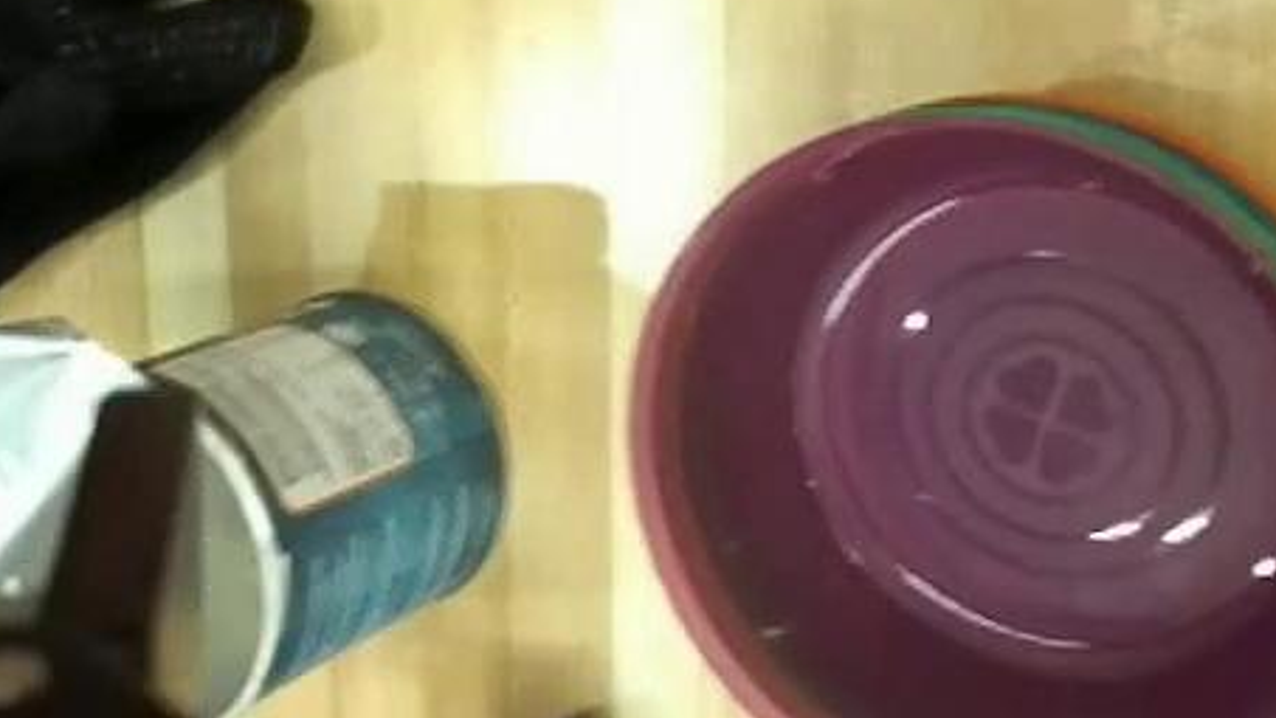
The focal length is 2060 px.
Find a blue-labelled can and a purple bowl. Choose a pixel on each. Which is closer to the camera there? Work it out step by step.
Blue-labelled can: at (347, 491), depth ≈ 41.1 cm
Purple bowl: at (987, 398), depth ≈ 36.3 cm
Compare the depths: 36.3 < 41.1
Closer to the camera: purple bowl
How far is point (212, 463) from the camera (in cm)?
38.9
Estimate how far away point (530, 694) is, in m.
0.477
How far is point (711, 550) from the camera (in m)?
0.359
